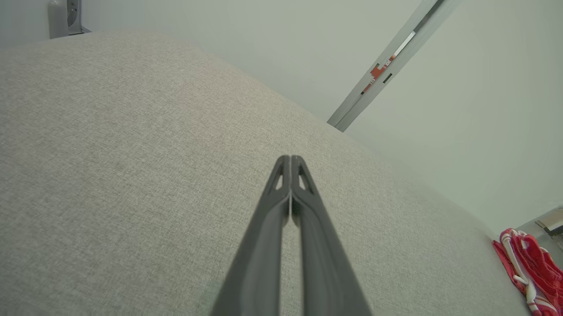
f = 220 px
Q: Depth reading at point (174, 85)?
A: ~11.6 in.
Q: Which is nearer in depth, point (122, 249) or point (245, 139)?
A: Point (122, 249).
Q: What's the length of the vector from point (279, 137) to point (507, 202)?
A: ~44.1 in.
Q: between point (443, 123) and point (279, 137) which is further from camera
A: Point (443, 123).
